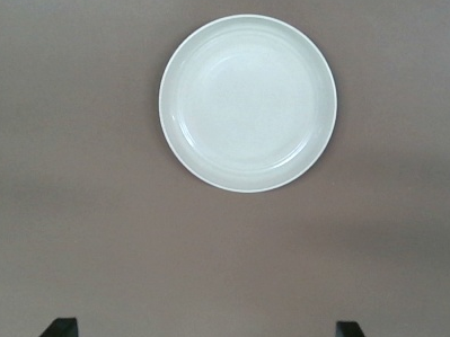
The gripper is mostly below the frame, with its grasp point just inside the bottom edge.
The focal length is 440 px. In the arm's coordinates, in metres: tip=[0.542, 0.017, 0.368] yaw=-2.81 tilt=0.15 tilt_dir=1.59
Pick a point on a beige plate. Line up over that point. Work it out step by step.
Beige plate: pixel (246, 105)
Spot straight below the gripper: (241, 143)
Error right in the picture ~ 0.006 m
Error up in the picture ~ 0.045 m
Picture right, in the arm's axes = (cos(yaw), sin(yaw)) = (cos(-2.81), sin(-2.81)) = (-0.946, -0.326)
Picture up, in the arm's axes = (-sin(yaw), cos(yaw)) = (0.326, -0.946)
Move = error right * picture right + error up * picture up = 0.006 * (-0.946, -0.326) + 0.045 * (0.326, -0.946) = (0.009, -0.045) m
Goal = tip + move = (0.542, 0.017) + (0.009, -0.045) = (0.551, -0.028) m
Length of the move = sqrt(0.009**2 + (-0.045)**2) = 0.046 m
Lined up before the move (within 0.02 m)? 0.046 >= 0.02, so no
